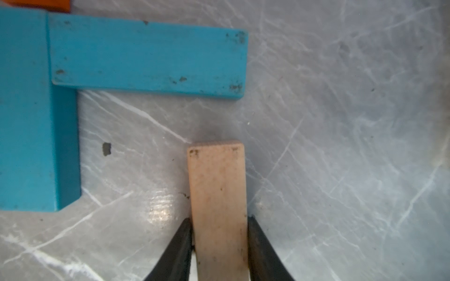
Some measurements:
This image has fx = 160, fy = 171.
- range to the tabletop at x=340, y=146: 10 cm.
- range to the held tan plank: 8 cm.
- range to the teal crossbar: 7 cm.
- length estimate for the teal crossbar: 9 cm.
